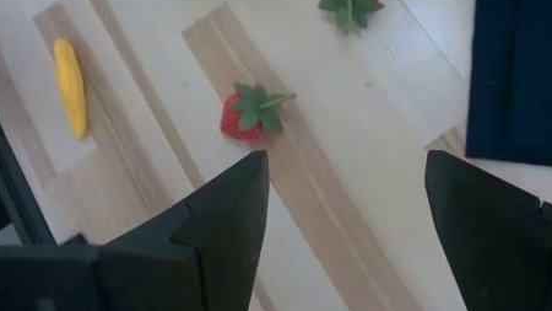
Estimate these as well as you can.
**Question:** If a strip of tape covers one side edge of the picture far enough to hide the yellow banana @ column 68, row 68 but not the small red toy strawberry @ column 351, row 0, which edge is it on: left or right?
**Answer:** left

**Question:** If a flashlight at the small red toy strawberry @ column 351, row 0 were aimed straight at the yellow banana @ column 68, row 68, which way across the photo would its beam point, right or left?
**Answer:** left

